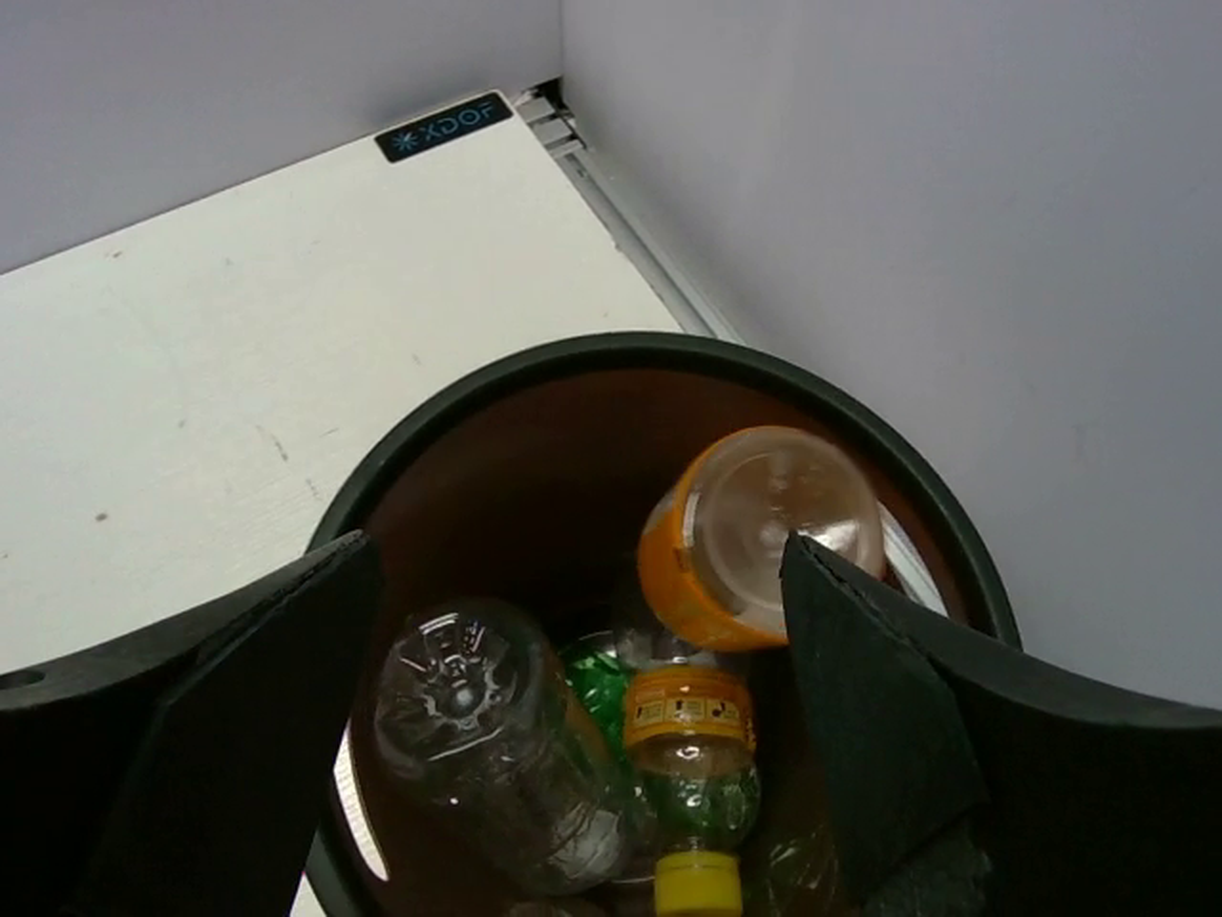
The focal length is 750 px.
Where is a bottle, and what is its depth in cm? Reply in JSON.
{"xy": [482, 726], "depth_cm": 21.9}
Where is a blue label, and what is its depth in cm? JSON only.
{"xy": [464, 119], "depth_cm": 60.6}
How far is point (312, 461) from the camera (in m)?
0.477
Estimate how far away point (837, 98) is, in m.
0.383
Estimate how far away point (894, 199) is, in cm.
38.3
